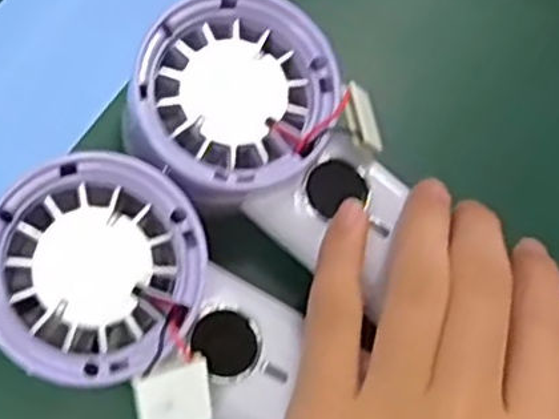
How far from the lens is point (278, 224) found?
0.26 meters

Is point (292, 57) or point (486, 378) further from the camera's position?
point (292, 57)

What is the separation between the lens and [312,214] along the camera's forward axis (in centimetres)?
25.5

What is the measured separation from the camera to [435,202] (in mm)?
253

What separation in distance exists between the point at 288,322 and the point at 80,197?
0.07 metres

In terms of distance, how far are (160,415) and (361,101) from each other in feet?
0.37

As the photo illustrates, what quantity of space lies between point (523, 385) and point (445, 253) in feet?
0.14

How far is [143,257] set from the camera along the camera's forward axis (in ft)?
0.76

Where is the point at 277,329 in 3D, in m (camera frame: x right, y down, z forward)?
(-0.001, 0.036, 0.247)

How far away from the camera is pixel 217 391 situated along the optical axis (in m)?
0.24

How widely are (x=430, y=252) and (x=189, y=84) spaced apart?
0.09 m

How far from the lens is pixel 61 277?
225mm

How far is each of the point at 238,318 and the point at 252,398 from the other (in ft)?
0.08

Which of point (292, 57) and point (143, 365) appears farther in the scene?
point (292, 57)

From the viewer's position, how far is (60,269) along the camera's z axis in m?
0.23

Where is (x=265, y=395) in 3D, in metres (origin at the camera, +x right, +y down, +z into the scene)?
(-0.005, 0.054, 0.242)

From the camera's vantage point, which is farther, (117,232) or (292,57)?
(292,57)

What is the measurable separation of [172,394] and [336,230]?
6.8 cm

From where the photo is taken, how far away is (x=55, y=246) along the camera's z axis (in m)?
0.23

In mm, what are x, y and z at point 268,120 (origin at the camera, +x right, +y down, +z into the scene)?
(-4, -28, 246)

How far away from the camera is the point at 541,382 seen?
236mm
